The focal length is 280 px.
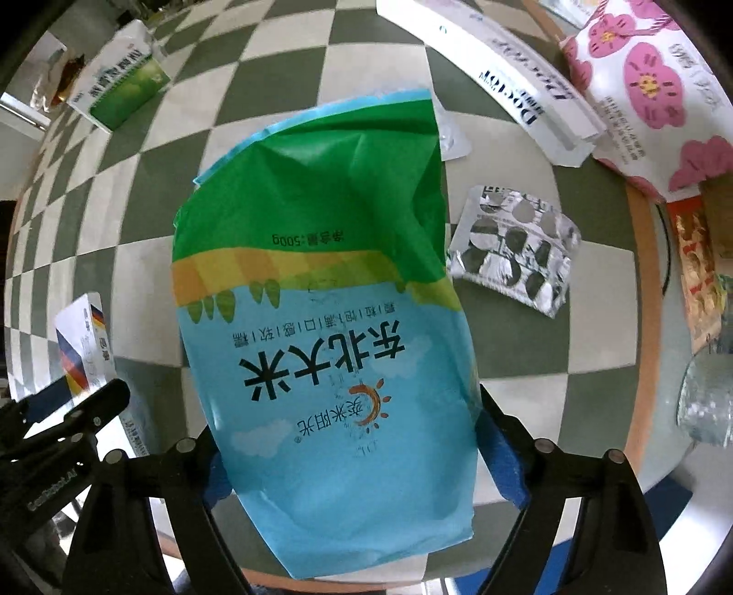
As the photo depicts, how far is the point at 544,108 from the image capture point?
0.11 meters

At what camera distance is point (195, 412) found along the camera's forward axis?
132mm

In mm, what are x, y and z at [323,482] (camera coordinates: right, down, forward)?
(-13, 54, 77)

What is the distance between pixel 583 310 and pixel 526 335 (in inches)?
1.76

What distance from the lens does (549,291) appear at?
12.5 centimetres

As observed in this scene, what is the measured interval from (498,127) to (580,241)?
85mm

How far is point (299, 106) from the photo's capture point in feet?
0.45

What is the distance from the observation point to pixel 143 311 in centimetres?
13.5

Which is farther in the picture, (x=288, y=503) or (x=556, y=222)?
(x=556, y=222)

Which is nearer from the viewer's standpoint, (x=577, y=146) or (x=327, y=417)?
(x=327, y=417)

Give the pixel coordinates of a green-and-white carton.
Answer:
(119,92)

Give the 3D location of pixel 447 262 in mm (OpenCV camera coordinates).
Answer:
(39, -23, 130)

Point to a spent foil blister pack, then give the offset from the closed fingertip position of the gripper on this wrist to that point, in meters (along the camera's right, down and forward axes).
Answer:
(514,247), offset (0.074, -0.069, -0.002)

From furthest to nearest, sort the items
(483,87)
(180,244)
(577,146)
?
(483,87)
(577,146)
(180,244)

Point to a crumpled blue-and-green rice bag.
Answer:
[320, 293]

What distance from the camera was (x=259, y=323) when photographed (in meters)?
0.08

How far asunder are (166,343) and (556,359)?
8.61 inches

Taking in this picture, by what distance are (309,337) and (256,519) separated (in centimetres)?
6.5

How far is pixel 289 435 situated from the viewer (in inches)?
2.96

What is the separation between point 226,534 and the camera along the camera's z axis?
0.13 m

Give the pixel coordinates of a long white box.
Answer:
(507, 86)

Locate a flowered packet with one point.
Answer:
[650, 86]
